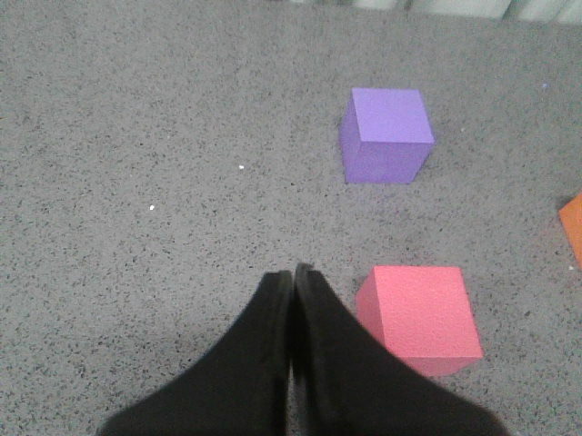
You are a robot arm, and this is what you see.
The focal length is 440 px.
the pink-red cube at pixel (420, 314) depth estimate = 281 mm
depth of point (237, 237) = 363 mm
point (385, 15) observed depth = 550 mm
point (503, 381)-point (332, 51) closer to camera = Point (503, 381)
